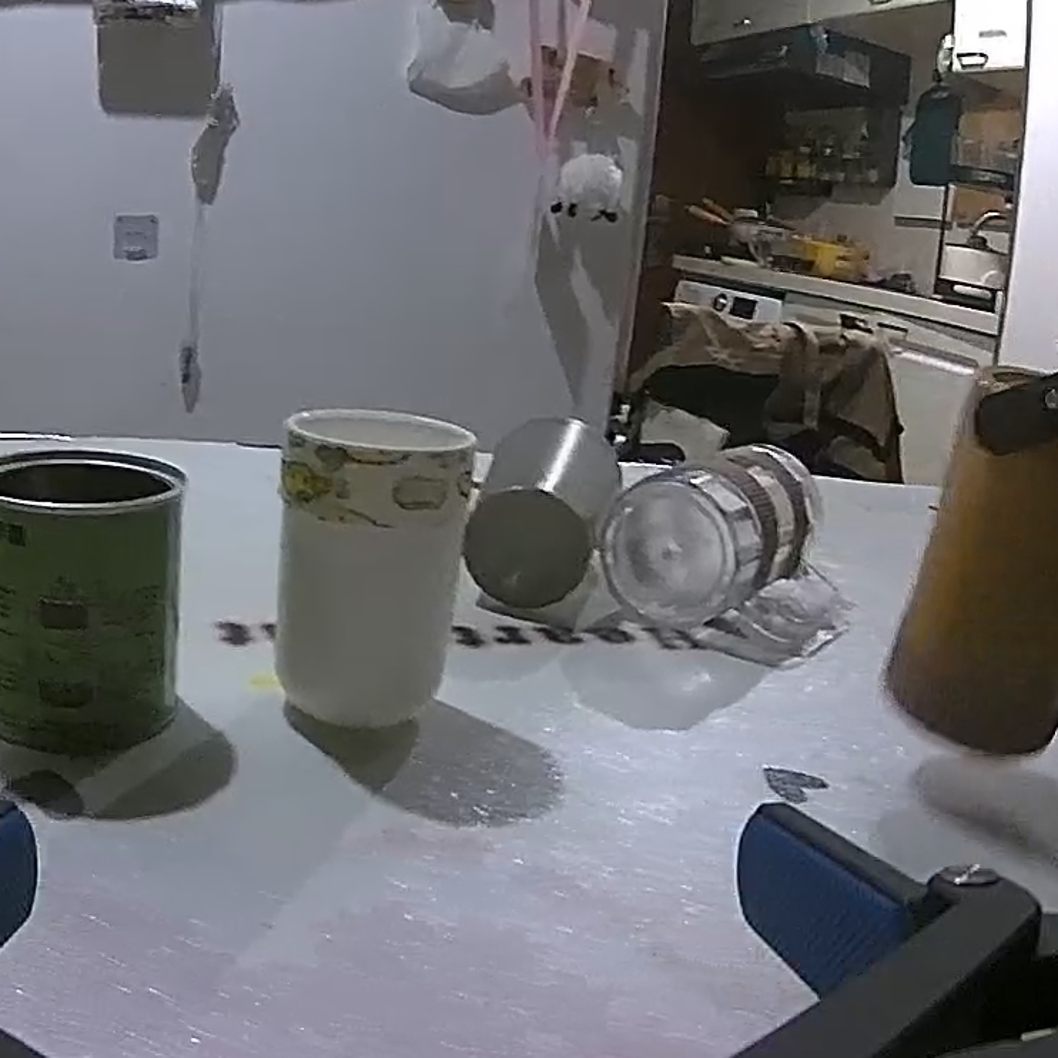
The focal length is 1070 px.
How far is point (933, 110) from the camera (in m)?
2.62
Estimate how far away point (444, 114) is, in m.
1.28
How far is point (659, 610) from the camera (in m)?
0.49
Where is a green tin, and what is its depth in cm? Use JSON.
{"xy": [73, 601], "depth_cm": 31.6}
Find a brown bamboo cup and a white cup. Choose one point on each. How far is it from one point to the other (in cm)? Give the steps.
Brown bamboo cup: pixel (1018, 579), depth ≈ 29.7 cm
White cup: pixel (372, 565), depth ≈ 34.0 cm
Gap in the image plane ≈ 20.6 cm
Depth gap = 34.0 - 29.7 = 4.3 cm
Straight-line distance = √(gap in the image plane² + depth gap²) = √(20.6² + 4.3²) = 21.0 cm
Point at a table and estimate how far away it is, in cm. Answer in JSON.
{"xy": [391, 950], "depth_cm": 25.6}
